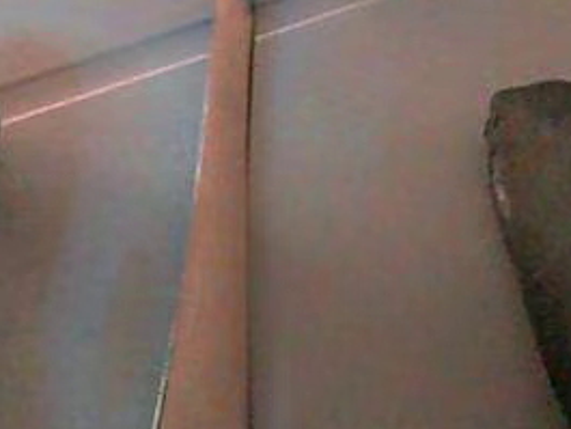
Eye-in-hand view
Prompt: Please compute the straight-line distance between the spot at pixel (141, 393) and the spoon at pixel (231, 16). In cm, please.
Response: 5.1 cm.

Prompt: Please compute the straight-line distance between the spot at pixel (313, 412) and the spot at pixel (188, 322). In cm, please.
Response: 1.6 cm.

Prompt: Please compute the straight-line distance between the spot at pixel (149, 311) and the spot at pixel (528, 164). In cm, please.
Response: 4.2 cm.

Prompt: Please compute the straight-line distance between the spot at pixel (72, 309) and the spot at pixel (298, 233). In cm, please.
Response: 2.7 cm.

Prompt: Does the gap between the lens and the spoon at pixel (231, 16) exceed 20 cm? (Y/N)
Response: N.

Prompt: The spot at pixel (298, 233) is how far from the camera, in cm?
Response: 10.4 cm.

